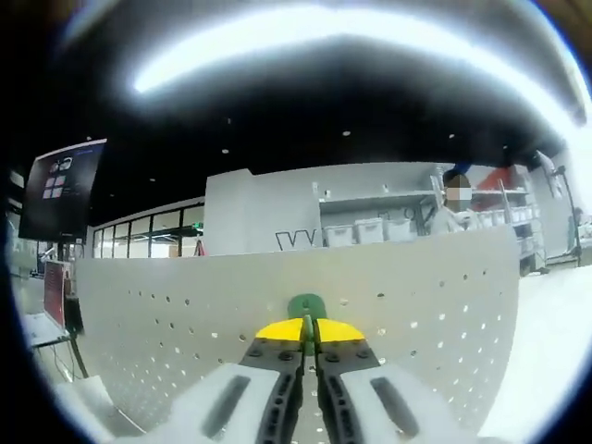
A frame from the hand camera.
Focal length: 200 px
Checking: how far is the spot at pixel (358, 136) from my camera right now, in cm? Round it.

Approximately 230 cm.

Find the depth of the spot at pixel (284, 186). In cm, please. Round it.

Somewhere near 278 cm.

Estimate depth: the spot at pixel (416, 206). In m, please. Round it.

Roughly 2.49 m.

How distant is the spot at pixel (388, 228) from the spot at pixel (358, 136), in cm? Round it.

They're about 126 cm apart.

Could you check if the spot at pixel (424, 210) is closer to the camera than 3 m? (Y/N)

Y

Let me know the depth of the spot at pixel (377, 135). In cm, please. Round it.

Somewhere near 228 cm.

